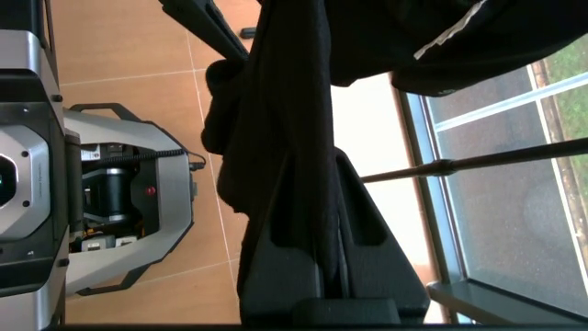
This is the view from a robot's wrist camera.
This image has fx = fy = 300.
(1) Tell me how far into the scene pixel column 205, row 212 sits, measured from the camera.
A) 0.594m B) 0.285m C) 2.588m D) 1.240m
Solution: D
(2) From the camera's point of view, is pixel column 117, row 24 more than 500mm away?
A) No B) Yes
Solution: B
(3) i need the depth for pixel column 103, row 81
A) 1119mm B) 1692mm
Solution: A
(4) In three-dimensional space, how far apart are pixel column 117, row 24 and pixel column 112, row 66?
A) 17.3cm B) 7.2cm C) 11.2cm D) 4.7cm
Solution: A
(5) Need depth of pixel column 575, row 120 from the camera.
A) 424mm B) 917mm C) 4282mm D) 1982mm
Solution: B
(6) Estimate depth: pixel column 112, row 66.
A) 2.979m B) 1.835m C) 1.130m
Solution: C
